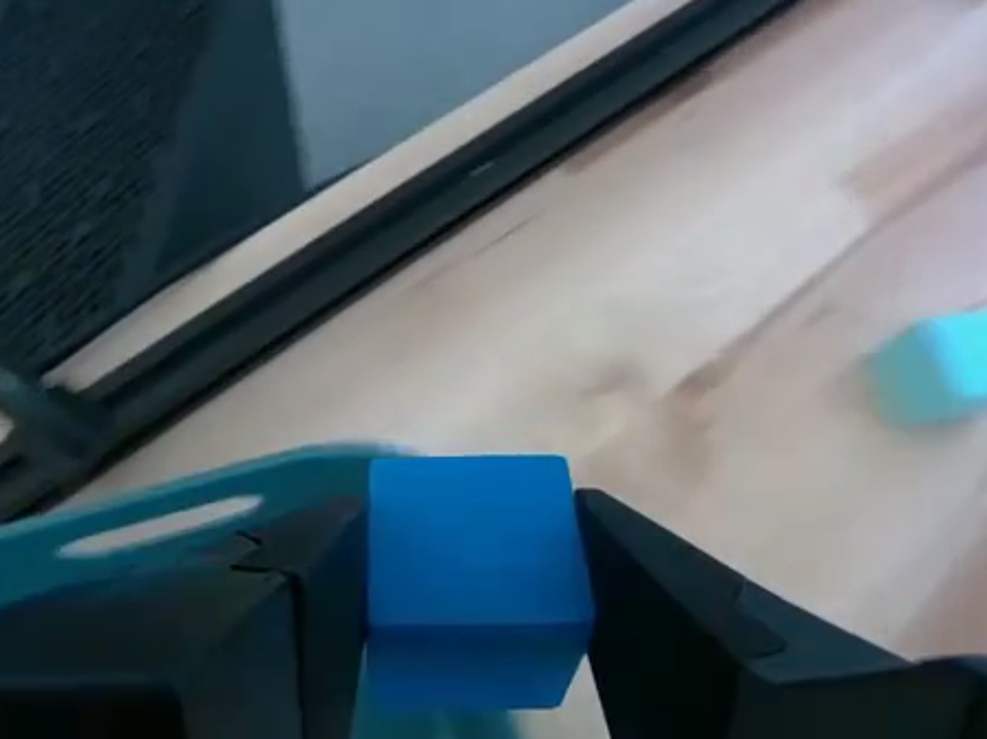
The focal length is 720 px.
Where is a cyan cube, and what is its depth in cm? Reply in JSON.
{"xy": [950, 365], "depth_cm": 22.6}
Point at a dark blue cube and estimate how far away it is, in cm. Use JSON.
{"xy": [471, 579], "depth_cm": 9.5}
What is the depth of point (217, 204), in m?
0.578
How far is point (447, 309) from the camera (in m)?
0.260
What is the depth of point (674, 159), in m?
0.286
